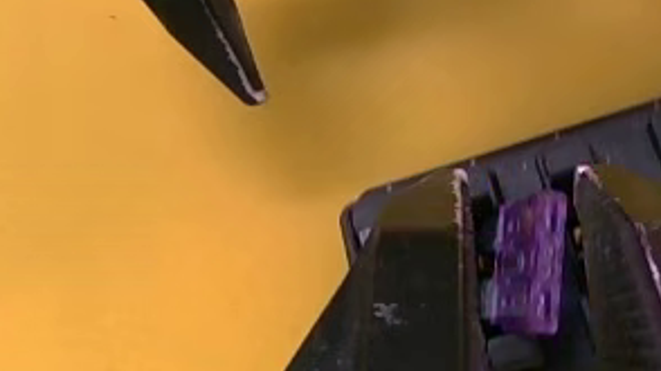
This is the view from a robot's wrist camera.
| the purple fuse at (522,293) long side (cm) | 2 |
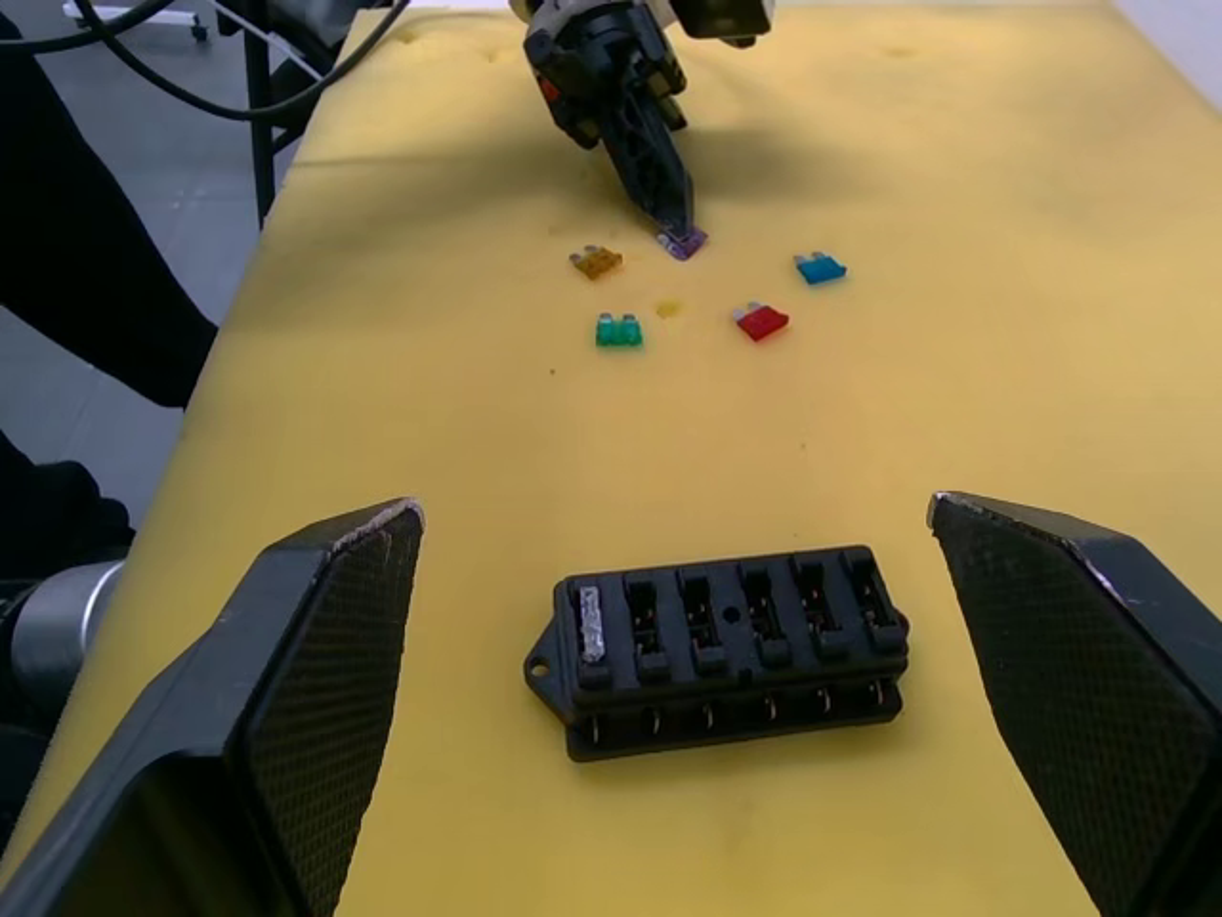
| the black fuse box at (722,650) long side (cm) | 11 |
